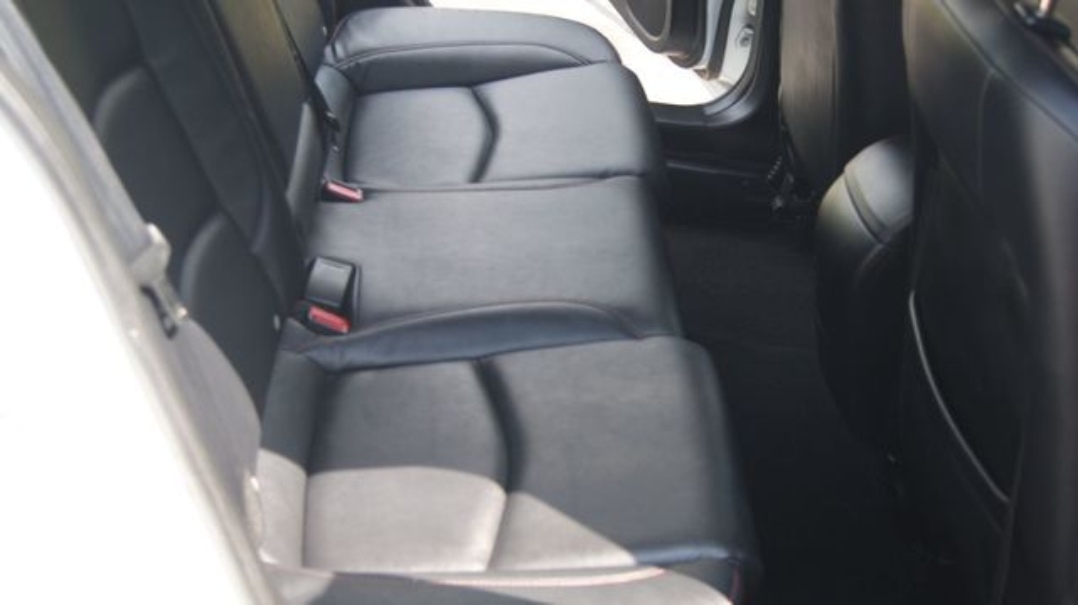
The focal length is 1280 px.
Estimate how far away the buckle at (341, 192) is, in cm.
172.0
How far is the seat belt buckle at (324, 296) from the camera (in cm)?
149.0
